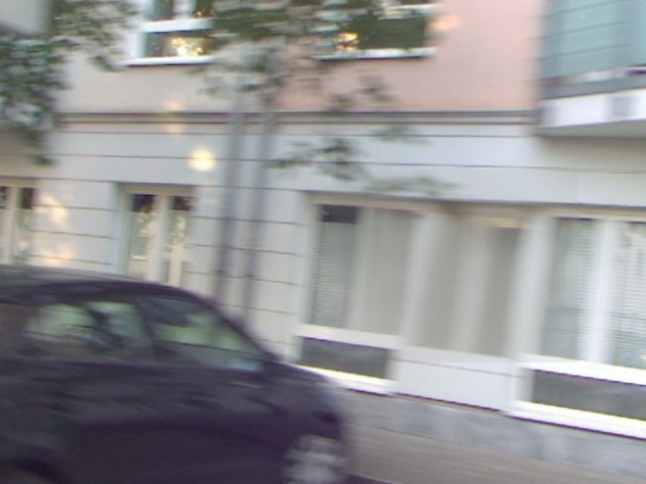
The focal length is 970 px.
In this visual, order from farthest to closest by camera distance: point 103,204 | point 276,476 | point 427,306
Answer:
point 103,204
point 427,306
point 276,476

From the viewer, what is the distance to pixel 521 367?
9228 mm

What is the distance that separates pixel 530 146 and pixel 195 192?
449 centimetres

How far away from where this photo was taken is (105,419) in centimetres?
460

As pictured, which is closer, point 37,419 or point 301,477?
point 37,419

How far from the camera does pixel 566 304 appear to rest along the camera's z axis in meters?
9.15

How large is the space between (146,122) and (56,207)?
1888 millimetres

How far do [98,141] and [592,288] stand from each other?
683cm

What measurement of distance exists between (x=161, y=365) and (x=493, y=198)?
196 inches

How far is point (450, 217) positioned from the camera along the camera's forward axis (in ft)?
31.9

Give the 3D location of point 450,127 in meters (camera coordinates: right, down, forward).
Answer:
(1.30, -1.10, 9.82)

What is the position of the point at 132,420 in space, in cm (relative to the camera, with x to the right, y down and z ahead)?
(-96, 88, 499)

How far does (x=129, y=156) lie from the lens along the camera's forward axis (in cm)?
1252

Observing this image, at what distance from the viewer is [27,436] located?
437cm

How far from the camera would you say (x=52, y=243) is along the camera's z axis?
43.4 feet

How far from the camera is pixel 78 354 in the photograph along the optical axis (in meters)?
5.39

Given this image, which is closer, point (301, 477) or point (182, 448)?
point (182, 448)

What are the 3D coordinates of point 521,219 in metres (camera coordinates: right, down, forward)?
(1.93, -0.20, 9.28)

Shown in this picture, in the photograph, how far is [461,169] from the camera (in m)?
9.73

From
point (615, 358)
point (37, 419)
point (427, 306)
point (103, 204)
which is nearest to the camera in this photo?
point (37, 419)

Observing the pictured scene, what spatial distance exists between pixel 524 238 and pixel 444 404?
1.78m

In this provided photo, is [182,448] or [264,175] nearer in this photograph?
[182,448]

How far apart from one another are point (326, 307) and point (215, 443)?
5.35 metres
